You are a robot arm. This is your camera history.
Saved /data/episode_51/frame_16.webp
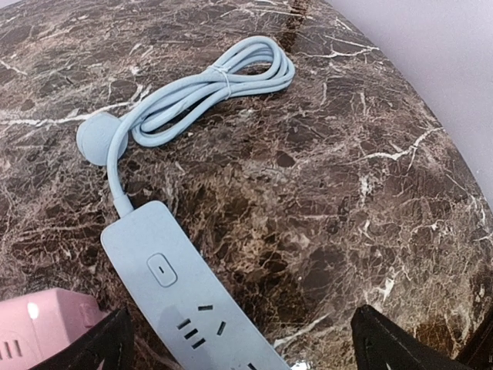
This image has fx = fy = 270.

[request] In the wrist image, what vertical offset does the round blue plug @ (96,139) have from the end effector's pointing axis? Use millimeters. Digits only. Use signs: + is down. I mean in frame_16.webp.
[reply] -51
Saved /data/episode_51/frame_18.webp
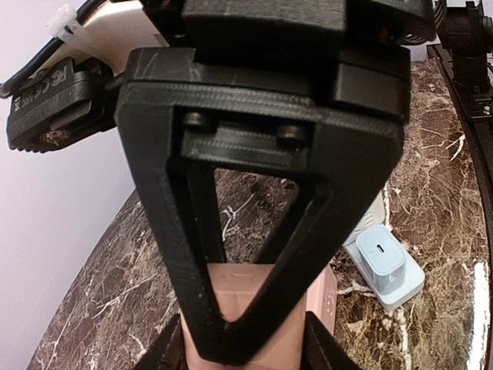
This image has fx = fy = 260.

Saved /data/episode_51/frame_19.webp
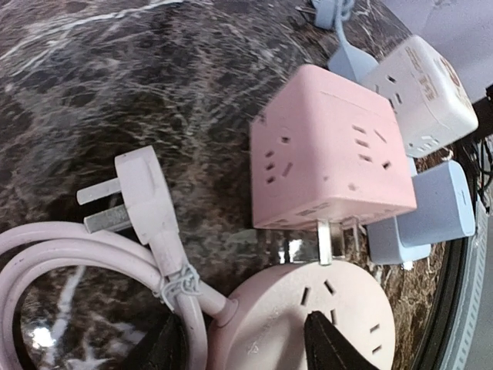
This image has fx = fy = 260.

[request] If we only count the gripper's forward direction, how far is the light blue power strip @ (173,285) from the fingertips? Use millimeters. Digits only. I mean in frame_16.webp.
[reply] 33
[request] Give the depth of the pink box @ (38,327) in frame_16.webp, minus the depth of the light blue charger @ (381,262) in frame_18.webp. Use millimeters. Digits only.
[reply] -89
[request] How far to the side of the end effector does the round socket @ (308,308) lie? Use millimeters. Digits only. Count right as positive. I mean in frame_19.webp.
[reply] +25
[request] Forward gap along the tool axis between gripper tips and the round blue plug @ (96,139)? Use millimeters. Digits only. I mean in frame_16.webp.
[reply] 95
